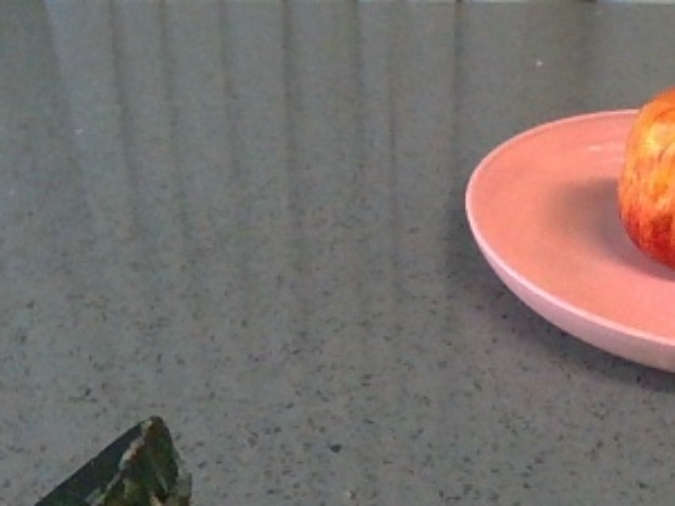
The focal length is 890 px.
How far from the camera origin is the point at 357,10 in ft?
2.311

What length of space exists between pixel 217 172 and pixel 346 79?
5.87 inches

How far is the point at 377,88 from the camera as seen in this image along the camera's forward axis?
1.806 feet

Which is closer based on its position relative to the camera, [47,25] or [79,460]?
[79,460]

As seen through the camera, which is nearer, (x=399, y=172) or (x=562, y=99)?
(x=399, y=172)

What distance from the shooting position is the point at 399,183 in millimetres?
425

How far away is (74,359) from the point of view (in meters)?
0.320

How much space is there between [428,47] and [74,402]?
39.5 centimetres

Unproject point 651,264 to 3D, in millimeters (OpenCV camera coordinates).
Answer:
(123, 4, 338)

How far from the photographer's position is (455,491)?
0.817 feet

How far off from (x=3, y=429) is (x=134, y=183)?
6.92 inches

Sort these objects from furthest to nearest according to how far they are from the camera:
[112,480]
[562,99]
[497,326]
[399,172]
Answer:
[562,99], [399,172], [497,326], [112,480]

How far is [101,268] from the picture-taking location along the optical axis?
1.223 feet

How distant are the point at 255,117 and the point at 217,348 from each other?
0.735ft

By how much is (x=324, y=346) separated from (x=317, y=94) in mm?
262

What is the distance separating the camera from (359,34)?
644 mm

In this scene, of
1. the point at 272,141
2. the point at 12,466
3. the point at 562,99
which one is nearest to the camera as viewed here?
the point at 12,466

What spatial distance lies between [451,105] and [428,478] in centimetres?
30.7

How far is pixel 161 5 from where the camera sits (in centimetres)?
73.9

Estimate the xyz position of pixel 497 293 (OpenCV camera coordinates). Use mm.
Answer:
(61, 15, 335)

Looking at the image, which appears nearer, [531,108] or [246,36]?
[531,108]

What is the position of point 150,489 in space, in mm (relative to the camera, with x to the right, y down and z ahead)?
(-18, 23, 91)

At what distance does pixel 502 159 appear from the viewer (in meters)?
0.378
